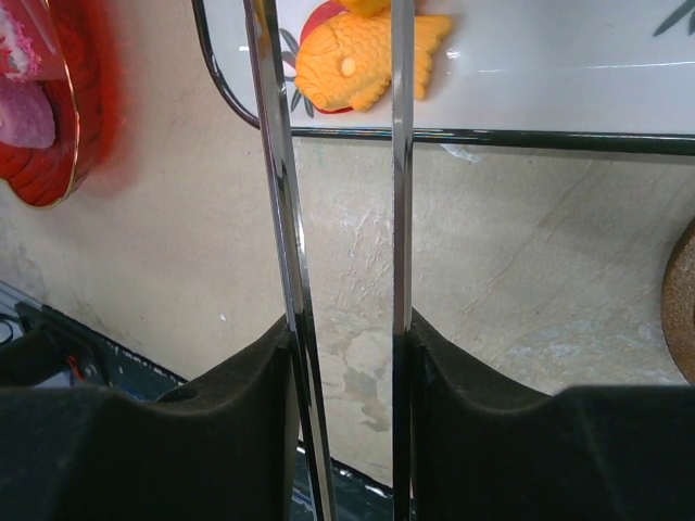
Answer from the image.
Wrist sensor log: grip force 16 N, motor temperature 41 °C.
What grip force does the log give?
16 N

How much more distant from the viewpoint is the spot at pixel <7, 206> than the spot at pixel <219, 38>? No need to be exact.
11in.

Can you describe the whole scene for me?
Two shiny metal gripper fingers reach over a worn beige surface towards a white dish with a dark rim, which holds an orange fish-shaped item. A red dish with pink and purple items sits at the upper left, and part of a round brown object shows at the right edge. Black equipment and a cable are visible at the lower left.

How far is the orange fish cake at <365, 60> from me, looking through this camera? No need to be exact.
6in.

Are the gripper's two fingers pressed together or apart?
They are apart, with a gap between them.

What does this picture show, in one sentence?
It shows a gripper's view of a beige surface with a white dish, a red dish and some colourful food-like items.

